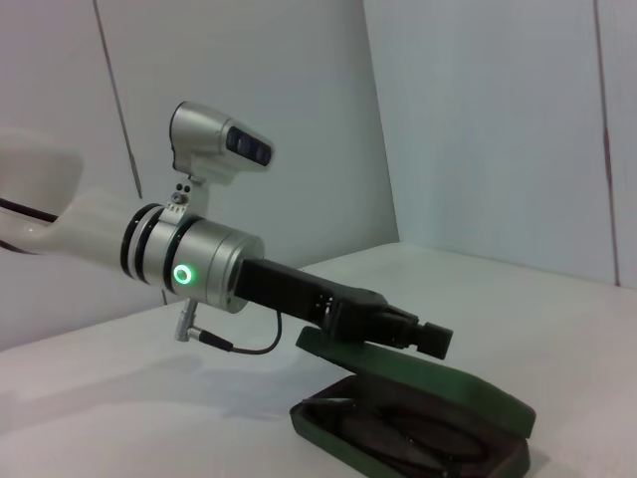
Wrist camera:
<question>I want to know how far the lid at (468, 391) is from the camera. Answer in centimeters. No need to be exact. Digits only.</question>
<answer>34</answer>
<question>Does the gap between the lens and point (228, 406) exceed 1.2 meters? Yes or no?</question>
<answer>No.</answer>
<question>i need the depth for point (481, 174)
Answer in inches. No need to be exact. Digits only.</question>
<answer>29</answer>
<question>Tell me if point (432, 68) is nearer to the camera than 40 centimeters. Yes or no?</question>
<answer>No.</answer>
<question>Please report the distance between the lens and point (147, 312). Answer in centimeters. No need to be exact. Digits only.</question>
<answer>76</answer>
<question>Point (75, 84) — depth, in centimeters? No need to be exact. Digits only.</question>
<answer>69</answer>
